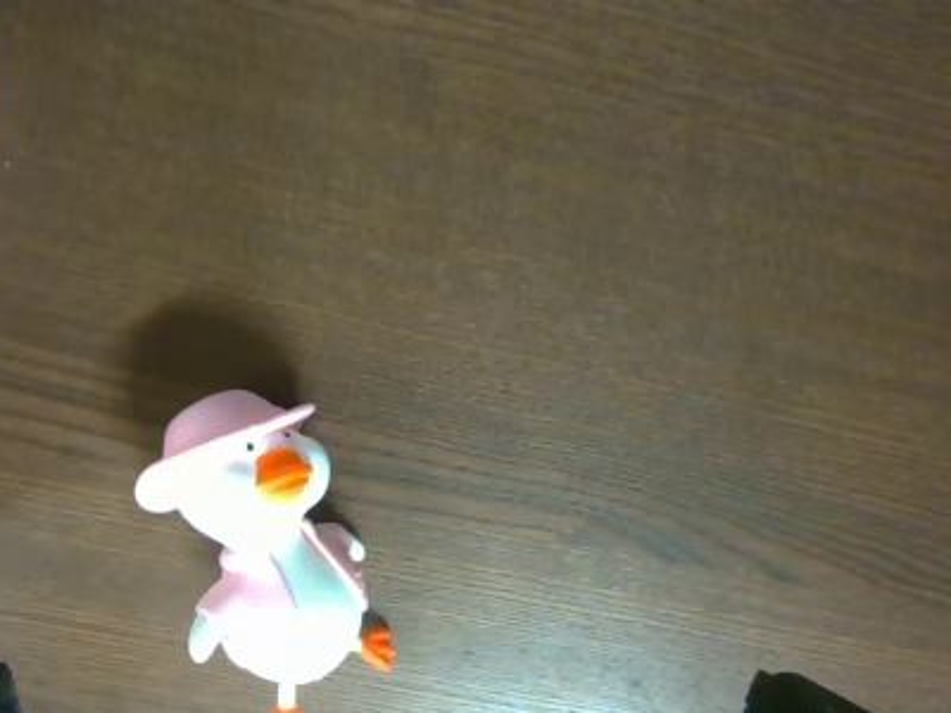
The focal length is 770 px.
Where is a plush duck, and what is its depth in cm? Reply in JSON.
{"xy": [238, 476], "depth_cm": 24.9}
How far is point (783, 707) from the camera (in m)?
0.087
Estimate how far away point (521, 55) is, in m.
0.289
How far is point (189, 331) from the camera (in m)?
0.291
